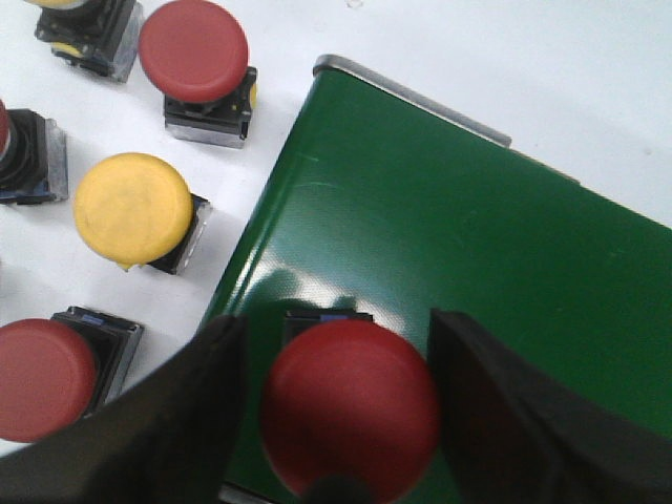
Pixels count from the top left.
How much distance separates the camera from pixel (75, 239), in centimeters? Approximately 24 centimeters.
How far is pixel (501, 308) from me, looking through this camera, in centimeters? Close to 19 centimeters.
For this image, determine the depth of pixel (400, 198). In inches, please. Somewhere near 8 inches.
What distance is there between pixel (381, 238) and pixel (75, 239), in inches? Close to 6 inches.
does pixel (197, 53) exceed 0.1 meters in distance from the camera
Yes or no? yes
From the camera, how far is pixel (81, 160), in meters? Approximately 0.25 meters.
